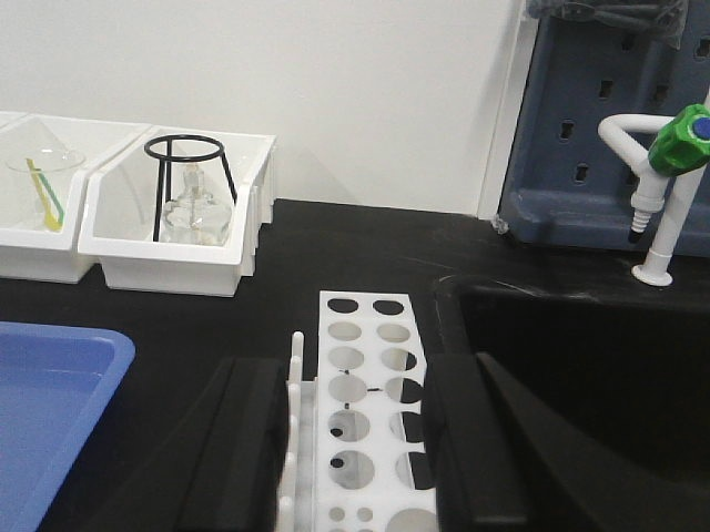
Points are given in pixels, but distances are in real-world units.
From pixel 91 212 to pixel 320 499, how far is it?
0.390 meters

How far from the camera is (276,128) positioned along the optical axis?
760 millimetres

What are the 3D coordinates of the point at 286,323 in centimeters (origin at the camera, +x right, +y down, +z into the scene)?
(-6.6, 7.2, 53.9)

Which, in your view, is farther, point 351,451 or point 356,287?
point 356,287

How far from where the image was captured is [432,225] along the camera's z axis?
0.760 metres

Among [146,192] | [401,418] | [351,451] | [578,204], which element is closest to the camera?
[351,451]

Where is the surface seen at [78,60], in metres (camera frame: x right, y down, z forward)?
(-0.362, -0.251, 0.727)

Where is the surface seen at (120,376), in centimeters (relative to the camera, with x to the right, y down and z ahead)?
(-17.4, 9.4, 41.2)

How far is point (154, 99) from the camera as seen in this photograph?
747 millimetres

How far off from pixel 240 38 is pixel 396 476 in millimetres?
602

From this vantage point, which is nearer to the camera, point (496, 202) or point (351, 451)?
point (351, 451)

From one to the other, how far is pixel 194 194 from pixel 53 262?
0.154m

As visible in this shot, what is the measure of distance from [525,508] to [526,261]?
25.16 inches

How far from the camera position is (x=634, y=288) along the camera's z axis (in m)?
0.646

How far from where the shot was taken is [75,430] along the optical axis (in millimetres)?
364

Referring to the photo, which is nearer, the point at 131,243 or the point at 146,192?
the point at 131,243

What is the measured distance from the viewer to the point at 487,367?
0.107 m

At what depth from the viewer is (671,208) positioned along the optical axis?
62.8cm

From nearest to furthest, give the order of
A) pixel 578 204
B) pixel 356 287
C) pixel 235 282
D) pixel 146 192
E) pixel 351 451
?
pixel 351 451 < pixel 235 282 < pixel 356 287 < pixel 146 192 < pixel 578 204

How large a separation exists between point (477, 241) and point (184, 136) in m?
0.388

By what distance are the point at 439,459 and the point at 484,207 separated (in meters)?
0.723

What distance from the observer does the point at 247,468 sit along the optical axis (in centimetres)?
8.1

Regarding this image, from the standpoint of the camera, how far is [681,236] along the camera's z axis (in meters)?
0.690
